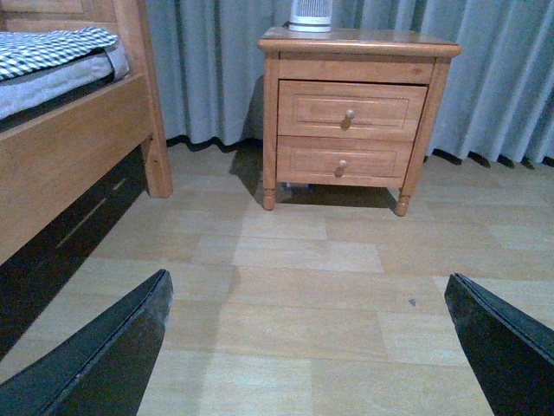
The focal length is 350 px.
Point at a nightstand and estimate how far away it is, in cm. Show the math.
Location: (352, 95)
Edge pixels: (264, 116), (433, 125)
Span in the image = sqrt((433 - 264)**2 + (125 - 116)**2) = 169 px
True span ~ 43.9 cm
Distance = focal length * true span / span in the image = 350 * 43.9 / 169 = 90.9 cm
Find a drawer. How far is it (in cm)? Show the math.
Location: (316, 108)
Edge pixels: (279, 107), (419, 114)
Span in the image = sqrt((419 - 279)**2 + (114 - 107)**2) = 140 px
True span ~ 36.3 cm
Distance = focal length * true span / span in the image = 350 * 36.3 / 140 = 90.7 cm
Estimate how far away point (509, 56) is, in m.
1.188
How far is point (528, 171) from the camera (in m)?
1.385
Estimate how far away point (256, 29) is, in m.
1.148
